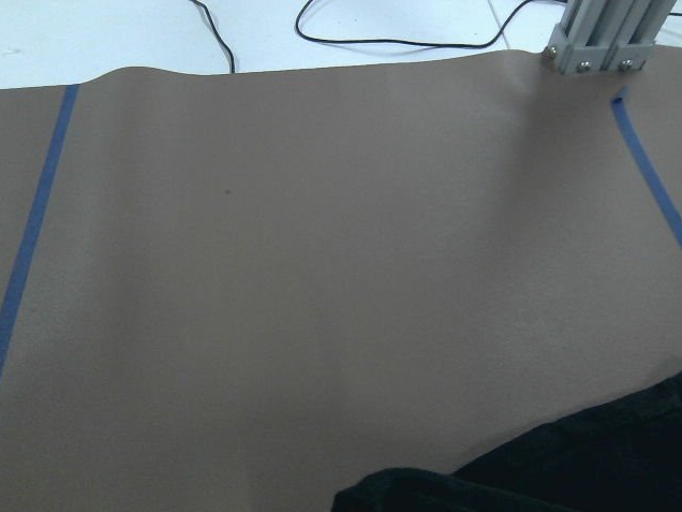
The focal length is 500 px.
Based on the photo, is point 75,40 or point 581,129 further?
point 75,40

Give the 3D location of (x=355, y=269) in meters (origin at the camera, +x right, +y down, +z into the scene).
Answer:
(0.009, 0.008, 0.293)

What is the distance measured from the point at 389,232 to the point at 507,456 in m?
0.14

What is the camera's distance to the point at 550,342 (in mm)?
269

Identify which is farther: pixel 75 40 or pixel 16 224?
pixel 75 40

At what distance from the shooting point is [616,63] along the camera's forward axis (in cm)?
36.9

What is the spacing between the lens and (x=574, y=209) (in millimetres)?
315

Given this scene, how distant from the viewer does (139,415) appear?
0.25m

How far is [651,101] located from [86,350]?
0.41 meters

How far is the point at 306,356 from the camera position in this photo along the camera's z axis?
0.870 feet

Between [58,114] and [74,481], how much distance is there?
258mm

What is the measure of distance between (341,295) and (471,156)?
0.450 feet

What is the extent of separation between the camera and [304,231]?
0.31 metres

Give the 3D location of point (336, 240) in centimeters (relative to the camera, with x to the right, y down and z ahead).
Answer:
(-0.3, -0.9, 30.4)

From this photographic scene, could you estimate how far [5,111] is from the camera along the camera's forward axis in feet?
1.20

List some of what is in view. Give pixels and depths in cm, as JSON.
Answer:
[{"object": "aluminium post", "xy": [598, 35], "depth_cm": 34.9}]

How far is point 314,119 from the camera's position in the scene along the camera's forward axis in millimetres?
358

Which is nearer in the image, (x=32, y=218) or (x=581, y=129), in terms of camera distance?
(x=32, y=218)
